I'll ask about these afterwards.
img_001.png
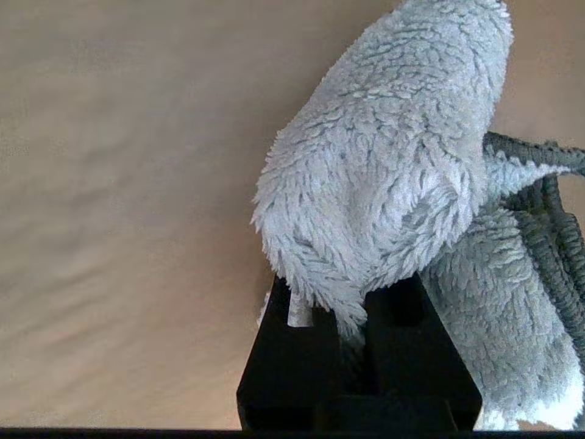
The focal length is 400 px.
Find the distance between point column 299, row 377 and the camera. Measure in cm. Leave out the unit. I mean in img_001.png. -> 7.6
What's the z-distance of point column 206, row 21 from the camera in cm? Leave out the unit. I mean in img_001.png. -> 14.1
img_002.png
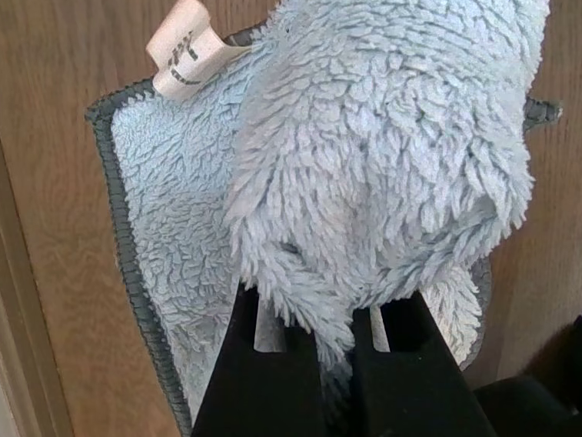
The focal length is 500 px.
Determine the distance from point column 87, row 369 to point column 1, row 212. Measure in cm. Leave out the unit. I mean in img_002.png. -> 21.0
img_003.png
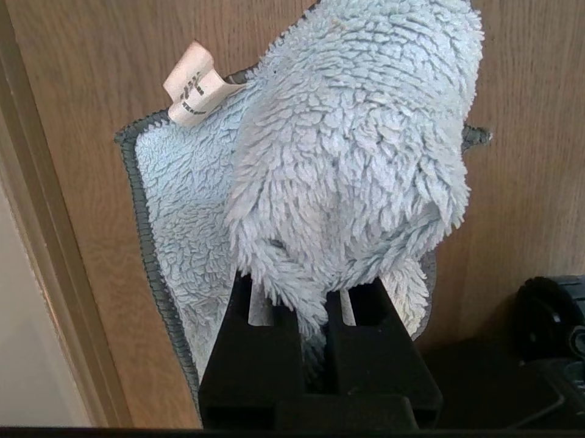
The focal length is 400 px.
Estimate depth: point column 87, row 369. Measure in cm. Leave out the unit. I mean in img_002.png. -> 57.5
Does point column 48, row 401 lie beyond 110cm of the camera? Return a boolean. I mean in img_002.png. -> false
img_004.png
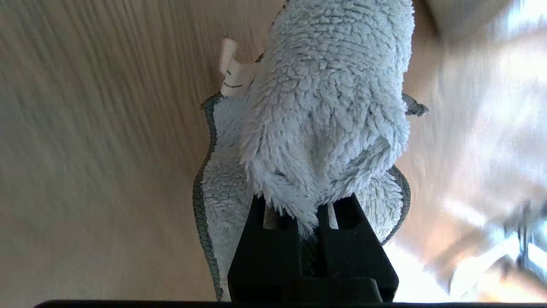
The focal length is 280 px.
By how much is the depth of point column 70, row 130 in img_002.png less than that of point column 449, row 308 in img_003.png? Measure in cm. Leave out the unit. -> 7.8
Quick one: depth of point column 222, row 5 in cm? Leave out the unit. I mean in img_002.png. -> 42.4
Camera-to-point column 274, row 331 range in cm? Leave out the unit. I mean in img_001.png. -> 8.5
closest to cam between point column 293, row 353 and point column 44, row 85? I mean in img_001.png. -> point column 293, row 353
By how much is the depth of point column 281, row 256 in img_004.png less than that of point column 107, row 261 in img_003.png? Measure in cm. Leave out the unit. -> 44.0
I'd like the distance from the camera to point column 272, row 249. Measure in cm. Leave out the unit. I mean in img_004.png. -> 8.0
